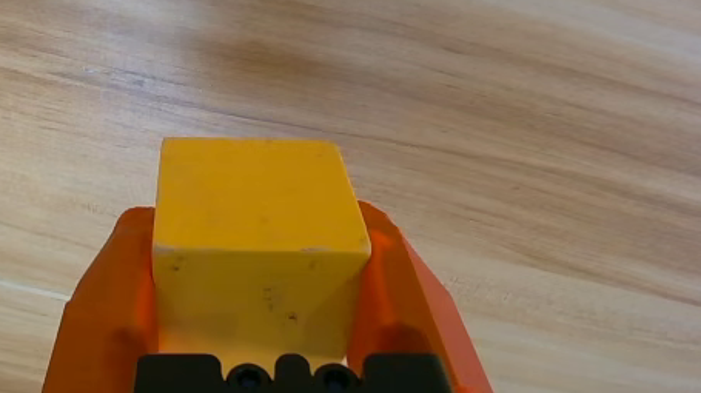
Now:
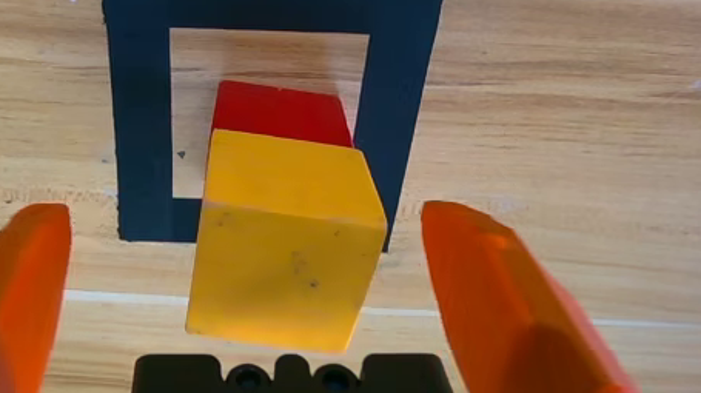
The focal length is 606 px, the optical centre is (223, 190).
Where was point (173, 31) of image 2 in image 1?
out of view
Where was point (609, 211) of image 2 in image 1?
[41, 182]
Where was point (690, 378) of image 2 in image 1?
hidden
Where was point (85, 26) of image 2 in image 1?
out of view
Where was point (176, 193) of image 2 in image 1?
out of view
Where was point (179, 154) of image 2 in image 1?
out of view
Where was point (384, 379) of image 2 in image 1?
on the gripper
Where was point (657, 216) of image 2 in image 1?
[84, 194]
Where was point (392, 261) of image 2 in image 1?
out of view
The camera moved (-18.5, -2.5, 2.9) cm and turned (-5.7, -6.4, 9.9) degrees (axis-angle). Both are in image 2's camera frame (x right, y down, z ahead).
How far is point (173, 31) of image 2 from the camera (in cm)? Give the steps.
Match in image 1: out of view, so can't triangulate
Depth by eye: about 19.0 cm
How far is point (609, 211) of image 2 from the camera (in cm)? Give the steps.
Match in image 1: (41, 182)
Lens distortion: small
Without the rotation = (41, 182) rotated by (5.7, 6.4, -9.9) degrees = (108, 148)
Shift in x = 108 - 609 = -501 px
Pixels from centre = 108 - 223 = -115 px
Depth = (focal length * move right - pixels from centre * move ahead) / shift = (606 * (-18.5) - (-115) * 2.9) / (-501) = (-11211 - (-333.5)) / (-501) = -10877.5 / (-501) = 21.7 cm
